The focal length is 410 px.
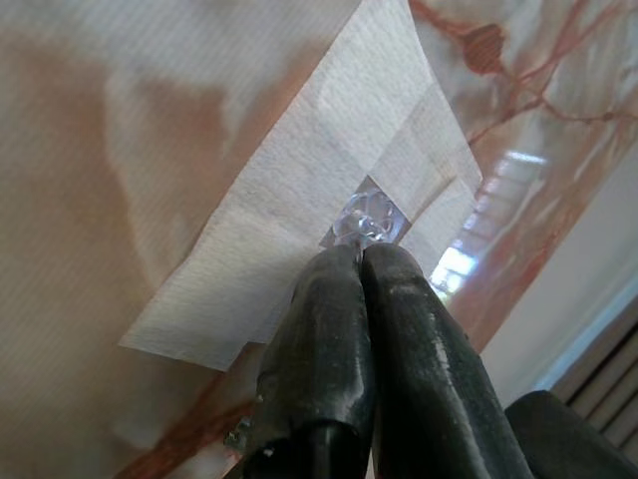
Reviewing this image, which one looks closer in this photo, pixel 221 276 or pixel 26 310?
pixel 26 310

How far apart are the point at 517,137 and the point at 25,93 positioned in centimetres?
17.2

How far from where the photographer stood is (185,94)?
78 mm

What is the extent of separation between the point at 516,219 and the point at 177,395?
0.181m

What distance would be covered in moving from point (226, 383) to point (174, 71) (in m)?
0.087

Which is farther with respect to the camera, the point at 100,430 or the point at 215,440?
the point at 215,440

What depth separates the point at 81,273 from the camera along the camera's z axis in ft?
0.264

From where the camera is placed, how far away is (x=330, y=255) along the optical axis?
0.308 feet

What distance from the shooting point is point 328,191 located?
0.357 feet

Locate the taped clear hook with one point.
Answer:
[368, 219]

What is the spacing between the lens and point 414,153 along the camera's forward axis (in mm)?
127

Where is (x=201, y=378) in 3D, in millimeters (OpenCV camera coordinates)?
(-31, 40, 111)

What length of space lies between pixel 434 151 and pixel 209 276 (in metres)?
0.085

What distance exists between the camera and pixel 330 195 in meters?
0.110

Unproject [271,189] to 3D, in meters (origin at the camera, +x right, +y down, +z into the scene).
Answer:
(-0.010, -0.011, 0.098)

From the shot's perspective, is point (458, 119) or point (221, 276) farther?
point (458, 119)

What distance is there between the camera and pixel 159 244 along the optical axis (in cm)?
8.7

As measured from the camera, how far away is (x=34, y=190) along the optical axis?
0.229ft
